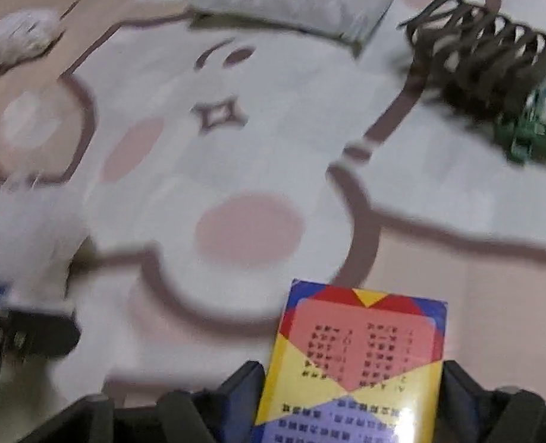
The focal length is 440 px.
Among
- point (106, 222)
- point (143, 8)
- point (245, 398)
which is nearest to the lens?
point (245, 398)

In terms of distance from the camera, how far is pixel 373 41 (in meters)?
0.26

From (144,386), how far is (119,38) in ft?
0.89

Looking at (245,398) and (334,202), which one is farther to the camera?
(334,202)

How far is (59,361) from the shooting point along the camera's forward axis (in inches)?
6.80

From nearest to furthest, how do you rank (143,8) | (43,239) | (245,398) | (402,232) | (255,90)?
(245,398), (43,239), (402,232), (255,90), (143,8)

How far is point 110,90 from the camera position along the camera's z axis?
28.1 cm

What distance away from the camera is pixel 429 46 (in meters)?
0.21

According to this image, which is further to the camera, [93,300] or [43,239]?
[93,300]

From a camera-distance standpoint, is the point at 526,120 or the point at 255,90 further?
the point at 255,90

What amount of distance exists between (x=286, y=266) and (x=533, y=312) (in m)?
0.10

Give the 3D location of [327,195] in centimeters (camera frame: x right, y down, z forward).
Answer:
(2.5, -1.2, 20.3)

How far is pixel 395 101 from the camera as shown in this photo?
235mm

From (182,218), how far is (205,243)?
0.02 m

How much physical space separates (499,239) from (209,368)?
0.13m

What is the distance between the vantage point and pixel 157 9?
0.33 m

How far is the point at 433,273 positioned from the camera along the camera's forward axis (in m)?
0.17

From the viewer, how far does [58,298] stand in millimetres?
174

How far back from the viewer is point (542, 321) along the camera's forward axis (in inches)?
5.88

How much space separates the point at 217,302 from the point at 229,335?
16 mm

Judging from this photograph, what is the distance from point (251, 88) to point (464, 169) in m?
0.13

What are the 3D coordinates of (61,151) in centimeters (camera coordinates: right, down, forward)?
(-13.5, -4.6, 25.6)

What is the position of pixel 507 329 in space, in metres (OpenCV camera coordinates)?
(0.090, 0.041, 0.151)
